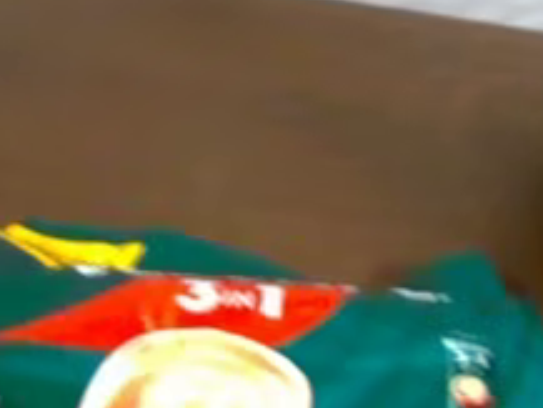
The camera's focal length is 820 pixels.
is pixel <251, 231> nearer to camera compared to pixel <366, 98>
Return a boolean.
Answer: true
